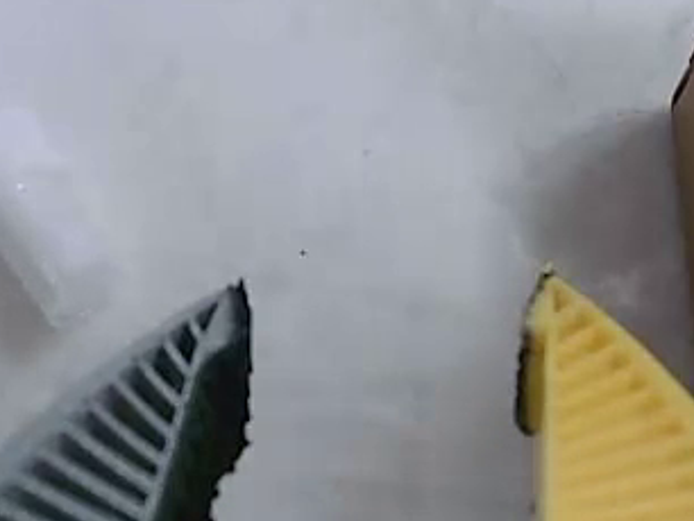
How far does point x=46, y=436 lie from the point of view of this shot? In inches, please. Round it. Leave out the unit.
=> 4
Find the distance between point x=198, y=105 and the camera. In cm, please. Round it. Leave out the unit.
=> 20
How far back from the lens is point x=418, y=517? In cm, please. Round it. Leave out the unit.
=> 18
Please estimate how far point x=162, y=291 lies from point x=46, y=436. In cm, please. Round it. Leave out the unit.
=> 9
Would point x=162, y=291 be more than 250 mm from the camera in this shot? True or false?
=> False.
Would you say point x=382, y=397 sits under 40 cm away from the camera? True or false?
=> True.
